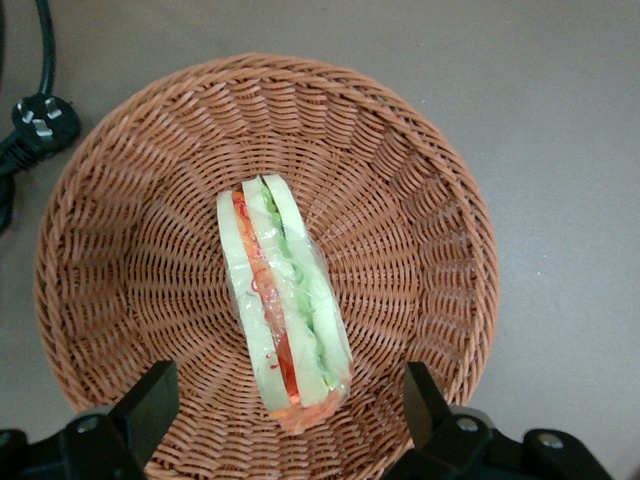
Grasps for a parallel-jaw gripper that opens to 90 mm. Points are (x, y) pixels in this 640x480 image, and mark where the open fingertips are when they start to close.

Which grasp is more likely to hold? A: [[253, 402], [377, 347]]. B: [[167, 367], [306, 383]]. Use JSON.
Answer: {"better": "A", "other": "finger_hits_object"}

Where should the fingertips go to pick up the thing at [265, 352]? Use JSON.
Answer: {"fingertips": [[231, 382], [373, 312]]}

